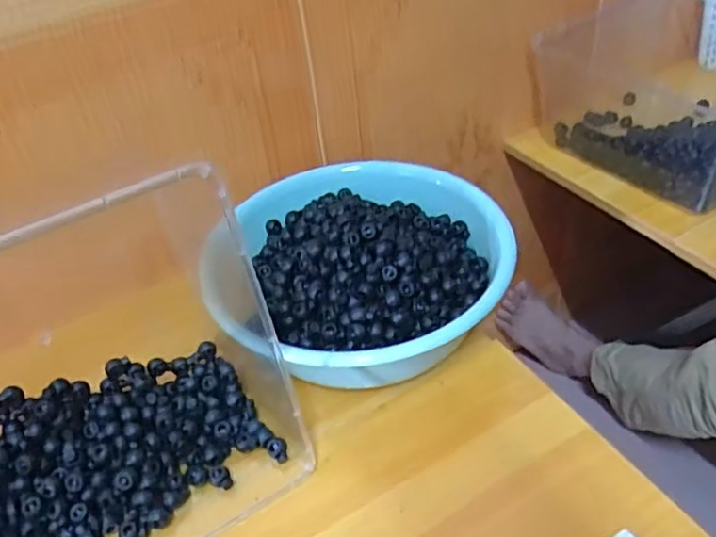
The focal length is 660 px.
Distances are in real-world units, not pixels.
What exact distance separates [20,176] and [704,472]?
1023 mm

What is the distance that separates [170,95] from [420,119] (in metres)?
0.324

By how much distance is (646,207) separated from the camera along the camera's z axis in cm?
79.9

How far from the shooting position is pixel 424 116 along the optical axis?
32.94 inches

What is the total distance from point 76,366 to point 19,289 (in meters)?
0.102

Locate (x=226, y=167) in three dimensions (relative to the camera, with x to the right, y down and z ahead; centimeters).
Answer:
(-14.6, -11.2, 72.8)

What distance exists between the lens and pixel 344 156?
0.804 m

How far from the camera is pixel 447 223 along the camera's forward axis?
0.691 m

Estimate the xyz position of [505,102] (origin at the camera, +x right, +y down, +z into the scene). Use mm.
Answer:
(197, -222, 878)

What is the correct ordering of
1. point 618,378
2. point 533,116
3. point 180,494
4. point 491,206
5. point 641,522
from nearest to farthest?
point 641,522 < point 180,494 < point 491,206 < point 533,116 < point 618,378

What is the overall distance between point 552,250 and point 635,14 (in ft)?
1.392

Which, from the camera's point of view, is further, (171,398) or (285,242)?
(285,242)

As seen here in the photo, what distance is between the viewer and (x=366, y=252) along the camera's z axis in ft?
1.990

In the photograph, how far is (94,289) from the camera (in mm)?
732

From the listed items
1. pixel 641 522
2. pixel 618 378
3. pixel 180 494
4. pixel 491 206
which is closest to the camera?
pixel 641 522

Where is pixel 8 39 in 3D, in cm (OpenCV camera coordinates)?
(-29.9, -19.7, 56.3)

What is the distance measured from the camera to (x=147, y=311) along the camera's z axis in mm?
754

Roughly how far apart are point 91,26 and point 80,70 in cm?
4.0

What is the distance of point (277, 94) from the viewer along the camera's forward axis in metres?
0.720

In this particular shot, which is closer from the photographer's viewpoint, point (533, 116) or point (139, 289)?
point (139, 289)

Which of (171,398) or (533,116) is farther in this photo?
(533,116)

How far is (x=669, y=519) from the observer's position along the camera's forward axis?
502mm

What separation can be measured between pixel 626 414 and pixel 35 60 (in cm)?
93.4
